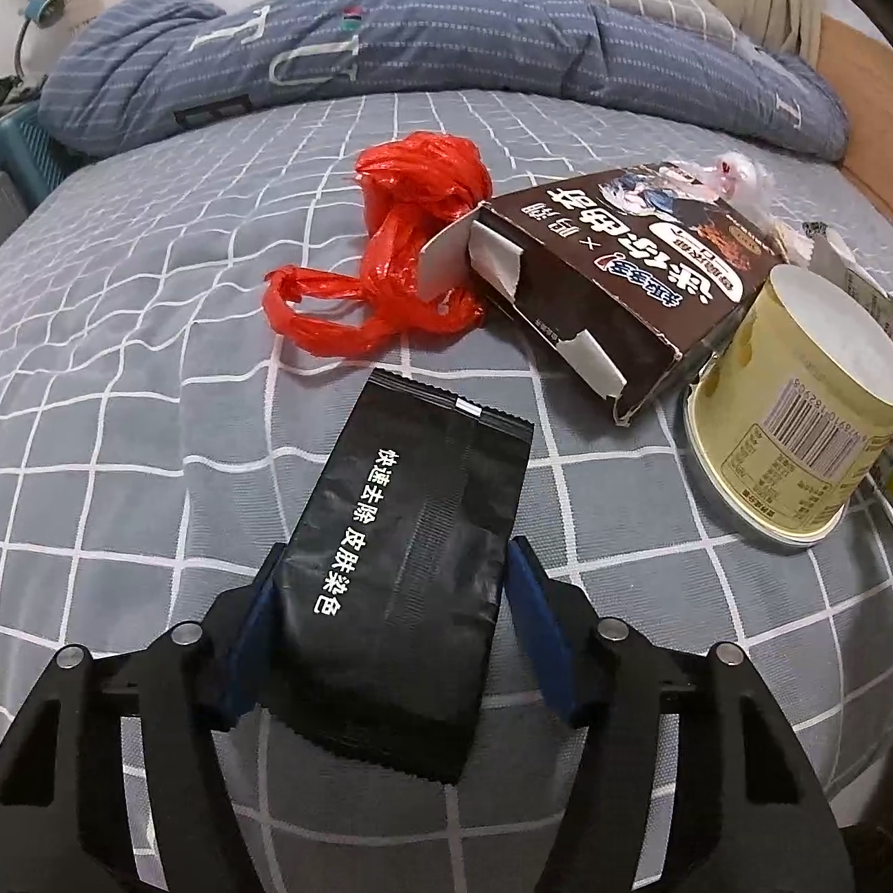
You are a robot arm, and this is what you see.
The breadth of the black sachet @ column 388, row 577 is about 5.6 centimetres.
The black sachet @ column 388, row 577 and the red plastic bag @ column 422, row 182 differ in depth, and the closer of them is the black sachet.
